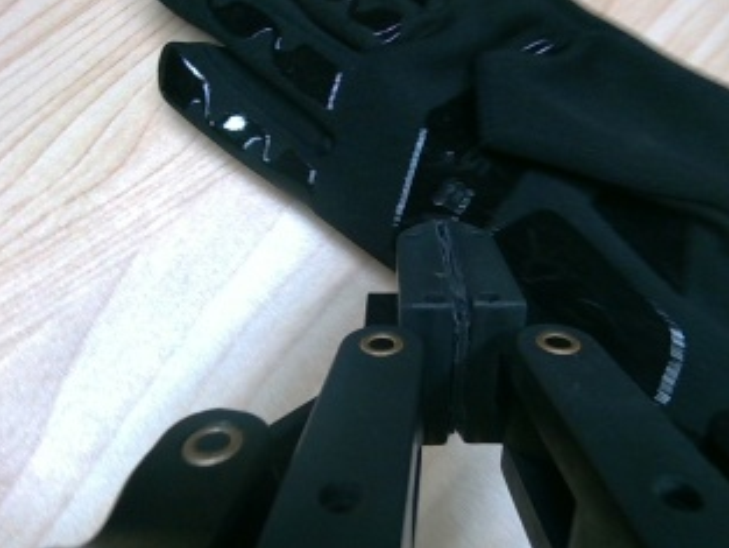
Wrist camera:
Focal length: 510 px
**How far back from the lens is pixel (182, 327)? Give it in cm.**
12.0 cm

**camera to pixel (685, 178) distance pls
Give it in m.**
0.111 m

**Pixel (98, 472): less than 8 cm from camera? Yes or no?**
No

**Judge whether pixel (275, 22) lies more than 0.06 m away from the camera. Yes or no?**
Yes

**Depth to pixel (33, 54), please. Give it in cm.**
14.6 cm

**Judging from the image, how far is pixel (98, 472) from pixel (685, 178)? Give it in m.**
0.145 m

